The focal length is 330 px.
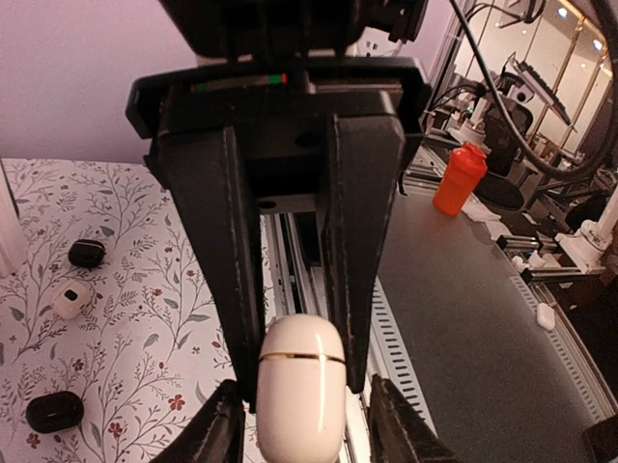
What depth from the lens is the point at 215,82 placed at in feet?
0.301

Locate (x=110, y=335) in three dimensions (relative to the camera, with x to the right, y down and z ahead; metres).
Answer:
(-0.231, 0.128, 0.329)

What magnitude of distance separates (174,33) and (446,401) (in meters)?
0.739

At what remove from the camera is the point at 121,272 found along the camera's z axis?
403mm

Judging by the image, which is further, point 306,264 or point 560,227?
point 560,227

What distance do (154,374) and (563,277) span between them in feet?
2.843

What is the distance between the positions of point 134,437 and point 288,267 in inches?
12.44

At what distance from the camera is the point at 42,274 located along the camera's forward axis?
1.166ft

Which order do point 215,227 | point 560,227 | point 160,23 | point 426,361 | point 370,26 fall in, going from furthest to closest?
point 560,227 > point 160,23 > point 426,361 > point 370,26 > point 215,227

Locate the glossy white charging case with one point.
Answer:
[300,391]

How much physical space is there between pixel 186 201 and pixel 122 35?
61.9 centimetres

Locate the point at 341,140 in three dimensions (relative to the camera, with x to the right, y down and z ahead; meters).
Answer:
(0.010, -0.024, 0.087)

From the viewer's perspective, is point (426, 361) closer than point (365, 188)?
No

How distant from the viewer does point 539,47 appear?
119.78 inches

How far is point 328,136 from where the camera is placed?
0.088 meters

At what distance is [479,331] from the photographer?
468mm

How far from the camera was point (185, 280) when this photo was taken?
0.424 meters

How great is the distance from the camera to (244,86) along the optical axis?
0.091 meters
